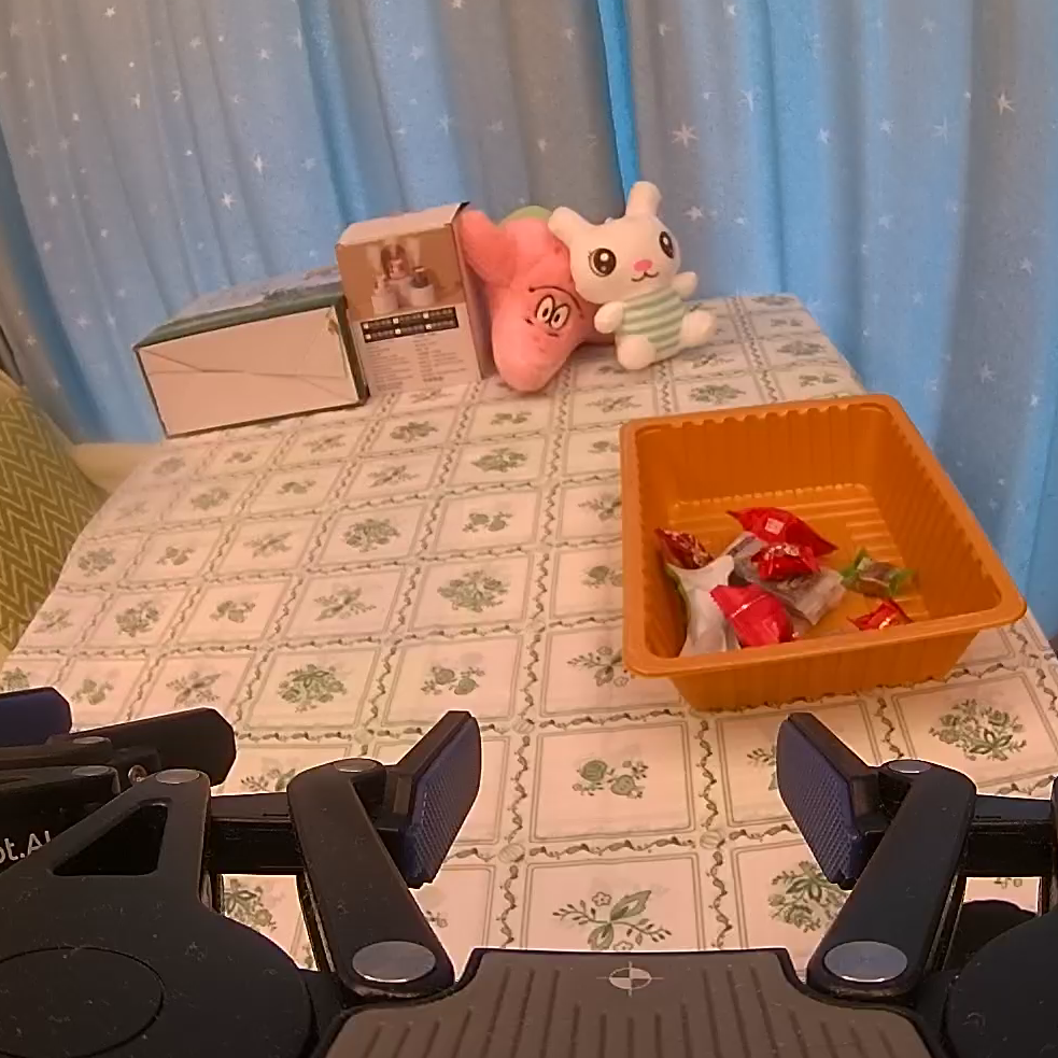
Across, is the orange tray at pixel (848, 465) bigger than 46 cm?
A: No
B: Yes
Answer:
A
Seen from the camera, which is farther off, the candy at pixel (759, 620) or the orange tray at pixel (848, 465)?
A: the candy
B: the orange tray
Answer:
B
how far away is the bright red snack packet at pixel (777, 562) from the orange tray at pixel (848, 465)
A: 10.3 cm
B: 16.0 cm
Answer:
B
depth from camera for the bright red snack packet at pixel (777, 562)
A: 49.7 cm
B: 27.3 cm
Answer:
A
